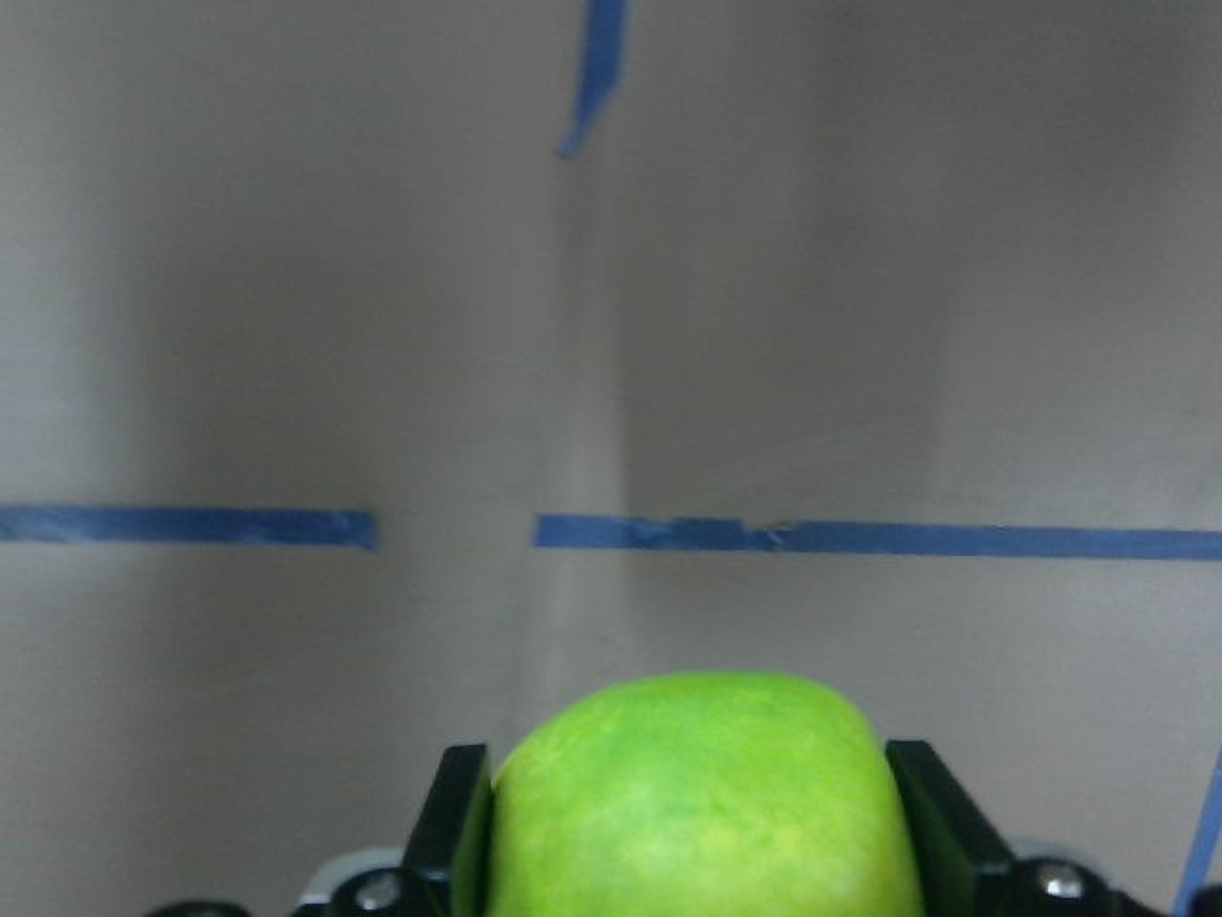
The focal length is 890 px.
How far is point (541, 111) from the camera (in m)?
0.215
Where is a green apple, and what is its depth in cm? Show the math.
Location: (694, 793)
Endpoints: (495, 794), (896, 794)
Span in pixels = 896 - 495 = 401 px
Real span ≈ 6.7 cm
Distance = focal length · real span / span in pixels = 890 · 6.7 / 401 = 14.9 cm
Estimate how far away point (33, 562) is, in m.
0.225
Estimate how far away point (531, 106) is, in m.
0.214
